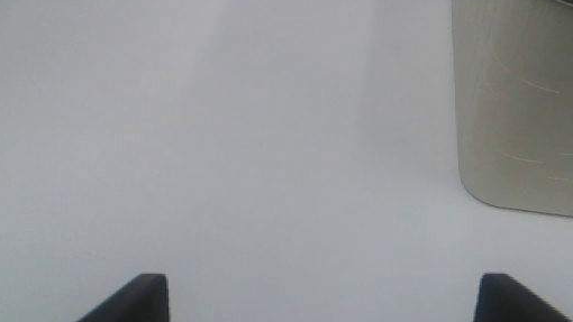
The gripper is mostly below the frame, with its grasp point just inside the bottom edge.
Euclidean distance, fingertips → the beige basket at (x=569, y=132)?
Approximately 0.296 meters
